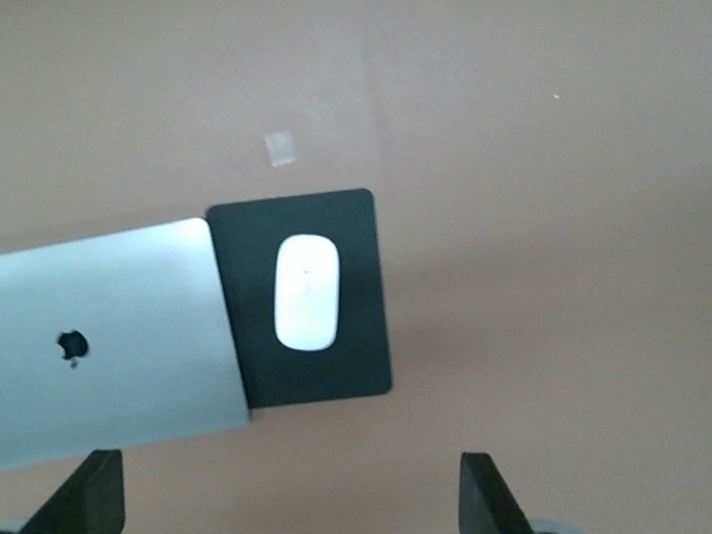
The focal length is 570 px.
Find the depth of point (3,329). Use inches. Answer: roughly 21.2 inches
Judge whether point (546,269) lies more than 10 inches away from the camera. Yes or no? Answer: yes
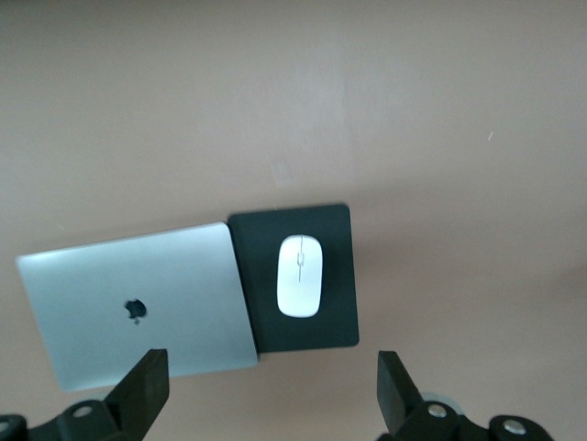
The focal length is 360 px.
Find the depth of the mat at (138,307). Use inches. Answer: roughly 19.4 inches
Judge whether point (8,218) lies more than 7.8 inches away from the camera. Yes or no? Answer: yes
